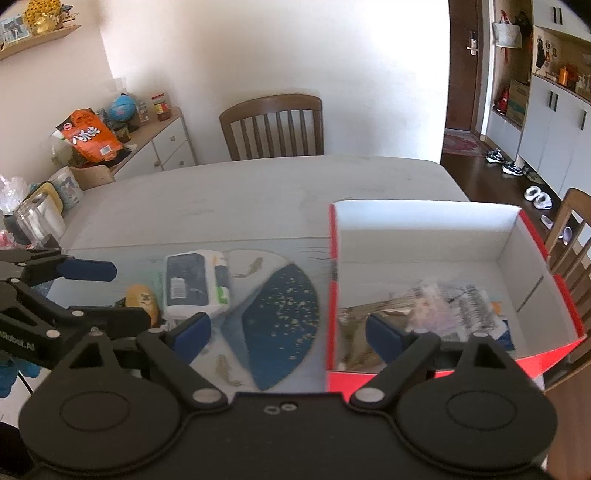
camera range to the spot at (323, 226)	46.0 centimeters
the spot at (294, 345) camera distance	31.8 centimeters
the spot at (437, 297) z-depth	28.2 centimeters
depth of the spot at (77, 154)	77.5 centimeters
d(the spot at (294, 345), the spot at (323, 226))	21.6 centimeters
camera proximity the spot at (270, 178) vs the spot at (111, 88)	the spot at (270, 178)
depth at the spot at (408, 339)	9.4 centimeters
